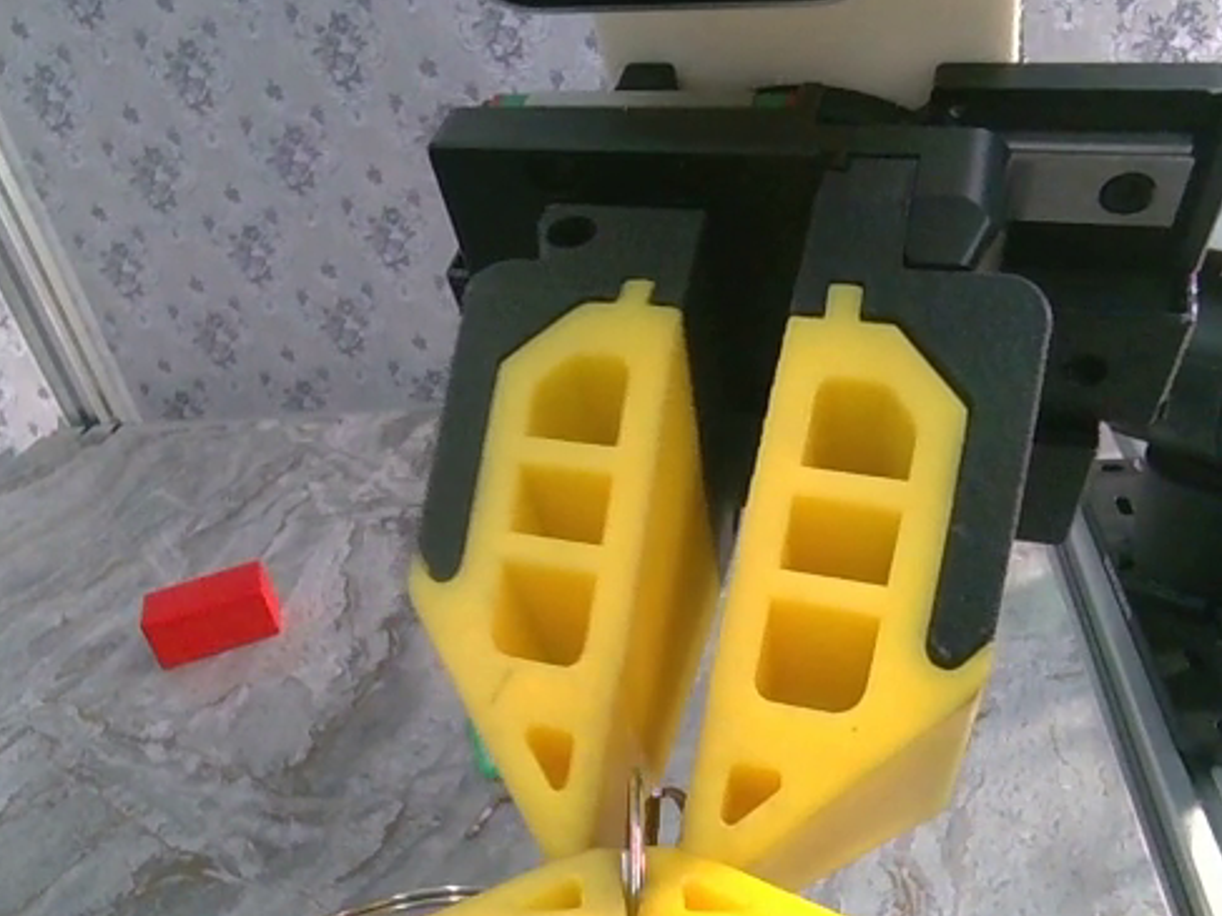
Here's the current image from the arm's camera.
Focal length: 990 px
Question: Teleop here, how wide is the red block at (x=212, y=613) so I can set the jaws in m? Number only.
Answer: 0.039

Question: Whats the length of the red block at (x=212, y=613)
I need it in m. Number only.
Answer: 0.063

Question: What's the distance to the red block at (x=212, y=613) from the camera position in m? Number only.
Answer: 0.484

